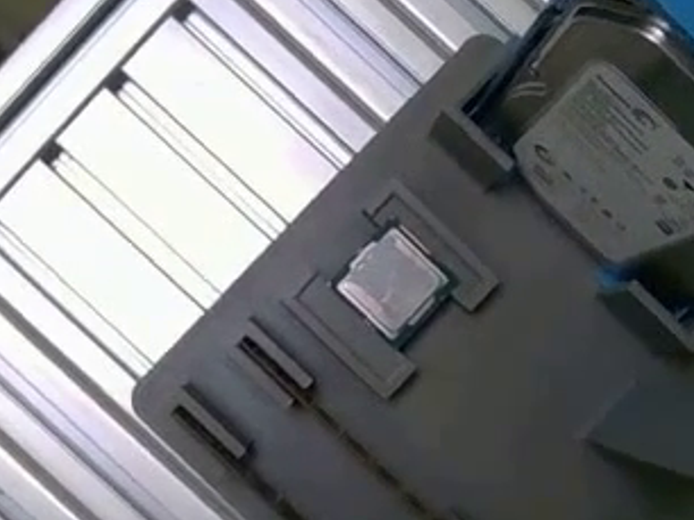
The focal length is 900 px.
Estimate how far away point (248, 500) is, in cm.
35.4
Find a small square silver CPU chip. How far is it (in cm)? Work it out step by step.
Pixel: (391, 282)
Edges: (361, 251), (425, 315)
Size in the image = √((425 − 361)² + (315 − 251)²) = 91 px
Actual size ≈ 3.5 cm
Depth = focal length × actual size ÷ size in the image = 900 × 3.5 ÷ 91 = 34.6 cm
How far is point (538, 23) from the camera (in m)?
0.247
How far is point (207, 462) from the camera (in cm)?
35.3
